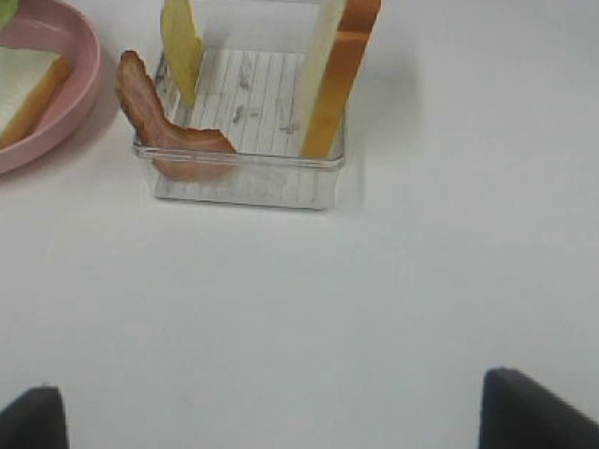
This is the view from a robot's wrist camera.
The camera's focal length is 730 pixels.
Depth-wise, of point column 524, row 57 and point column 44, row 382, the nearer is point column 44, row 382.
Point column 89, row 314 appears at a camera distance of 41.7 centimetres.
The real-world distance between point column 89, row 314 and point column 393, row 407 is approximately 18.0 centimetres.
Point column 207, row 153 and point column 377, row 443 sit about 19.7 centimetres from each other.
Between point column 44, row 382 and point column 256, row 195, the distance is 17.4 centimetres.
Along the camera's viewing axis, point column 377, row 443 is 37.1 centimetres out.
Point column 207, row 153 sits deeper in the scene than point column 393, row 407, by 5.9 centimetres.
